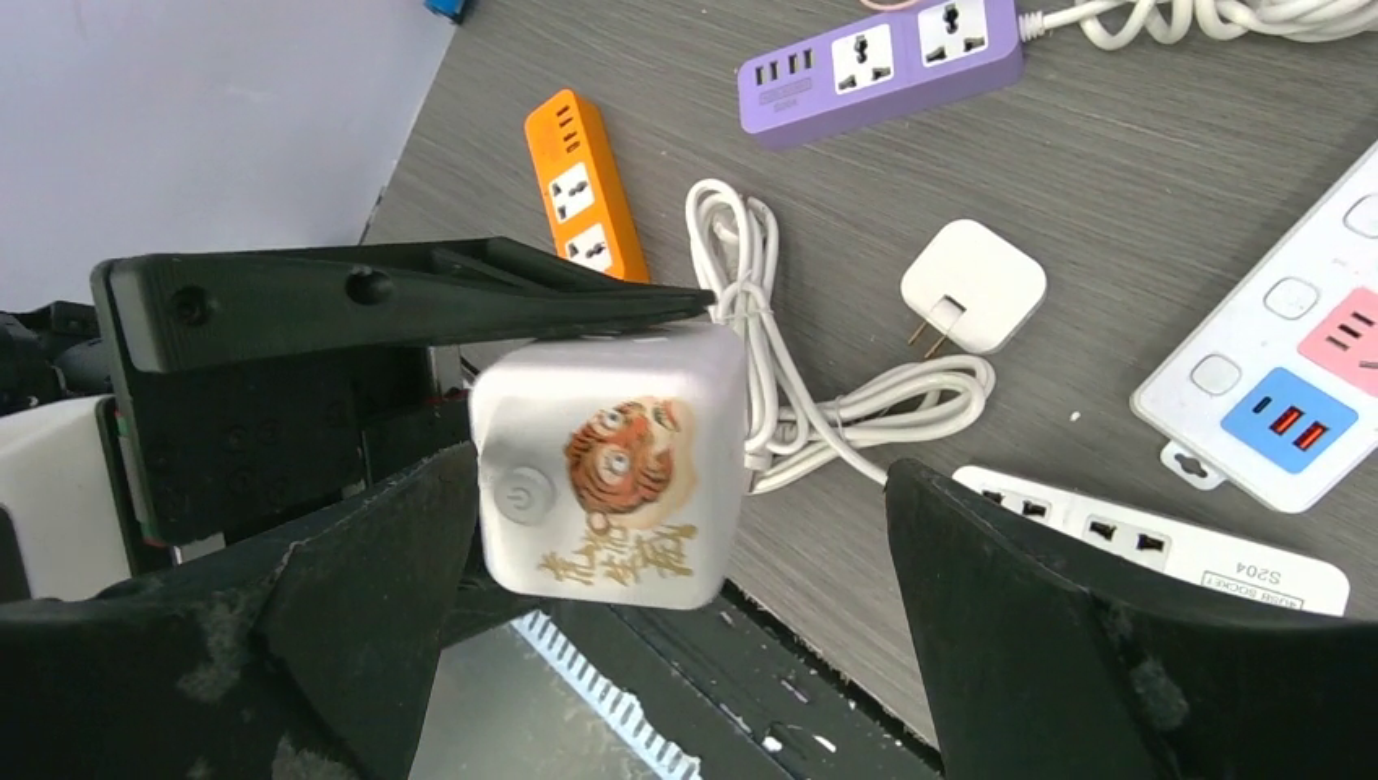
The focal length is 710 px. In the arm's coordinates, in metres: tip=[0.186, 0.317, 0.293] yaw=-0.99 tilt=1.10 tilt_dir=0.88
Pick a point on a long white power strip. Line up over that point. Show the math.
Long white power strip: at (1203, 556)
Spot straight below the gripper: (678, 471)
Gap right in the picture ≈ 0.116 m
Gap up in the picture ≈ -0.032 m
Picture right, in the arm's axes = (cos(yaw), sin(yaw)) = (cos(-0.99), sin(-0.99)) = (0.549, -0.836)
Picture up, in the arm's axes = (-sin(yaw), cos(yaw)) = (0.836, 0.549)
Move = gap right × picture right + gap up × picture up = 0.116 × (0.549, -0.836) + (-0.032) × (0.836, 0.549) = (0.037, -0.115) m
New position = tip + move = (0.186, 0.317) + (0.037, -0.115) = (0.223, 0.202) m
Length of the move = √(0.037² + (-0.115)²) = 0.121 m
Lined up already (within 0.02 m)? 0.121 ≥ 0.02, so no
